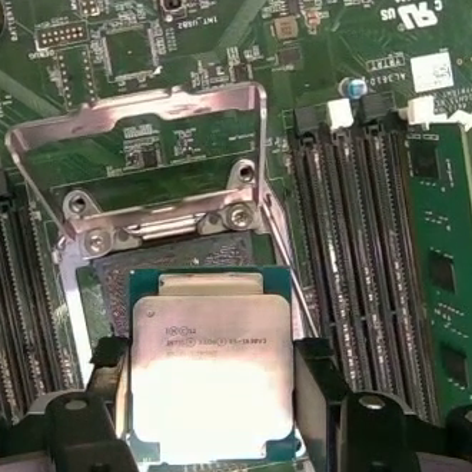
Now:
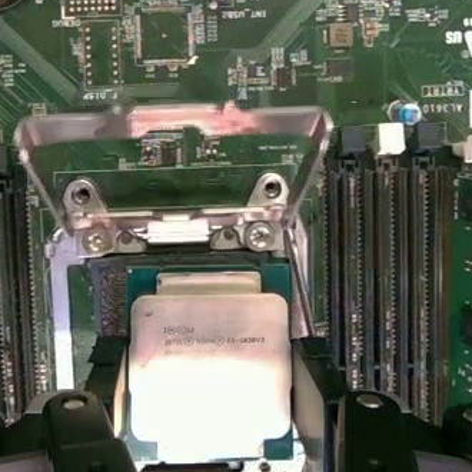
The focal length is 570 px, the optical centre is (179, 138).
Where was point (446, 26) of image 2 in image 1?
[380, 5]
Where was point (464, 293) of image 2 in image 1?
[428, 241]
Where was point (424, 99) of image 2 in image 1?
[370, 73]
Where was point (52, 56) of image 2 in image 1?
[33, 85]
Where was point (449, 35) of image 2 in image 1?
[384, 12]
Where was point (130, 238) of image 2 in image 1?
[127, 235]
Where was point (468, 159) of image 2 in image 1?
[411, 121]
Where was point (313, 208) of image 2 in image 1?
[286, 185]
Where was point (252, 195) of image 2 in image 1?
[229, 181]
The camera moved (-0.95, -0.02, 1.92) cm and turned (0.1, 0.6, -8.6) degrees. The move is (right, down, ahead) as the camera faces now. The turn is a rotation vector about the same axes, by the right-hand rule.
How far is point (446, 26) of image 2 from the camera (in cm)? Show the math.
In image 1: (380, 5)
Lens distortion: small
With the camera's turn undone = (380, 5) rotated by (-0.1, -0.6, 8.6) degrees = (391, 38)
Disparity in x = 391 - 446 = -55 px
Pixels from centre = 391 - 179 = 212 px
Depth = (focal length × move right - pixels from centre × move ahead) / disparity = (570 × (-0.95) - 212 × 1.92) / (-55) = (-541.5 - 407.04) / (-55) = -948.54 / (-55) = 17.2 cm
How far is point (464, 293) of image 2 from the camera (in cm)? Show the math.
In image 1: (428, 241)
Lens distortion: small
With the camera's turn undone = (428, 241) rotated by (-0.1, -0.6, 8.6) degrees = (403, 277)
Disparity in x = 403 - 464 = -61 px
Pixels from centre = 403 - 179 = 224 px
Depth = (focal length × move right - pixels from centre × move ahead) / disparity = (570 × (-0.95) - 224 × 1.92) / (-61) = (-541.5 - 430.08) / (-61) = -971.58 / (-61) = 15.9 cm
